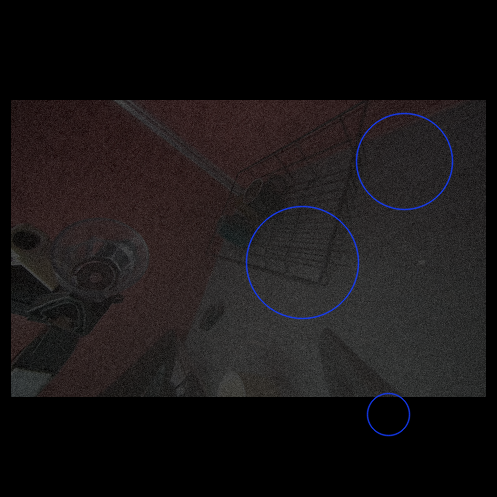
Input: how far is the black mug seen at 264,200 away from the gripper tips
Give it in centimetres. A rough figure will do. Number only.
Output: 42
